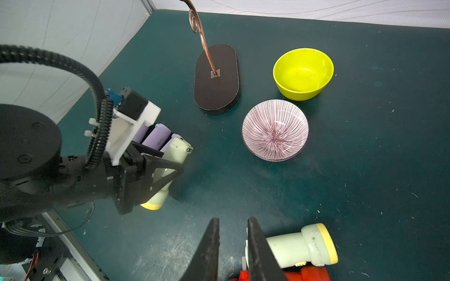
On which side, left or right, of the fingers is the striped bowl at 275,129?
right
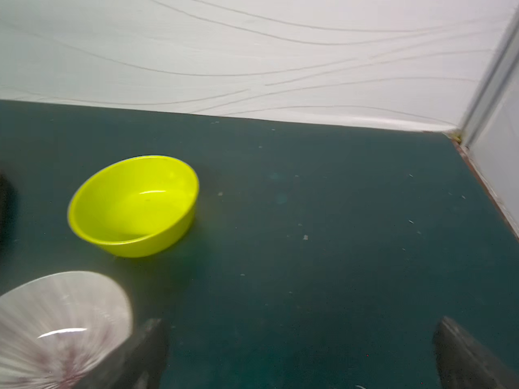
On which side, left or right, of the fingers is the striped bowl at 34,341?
left
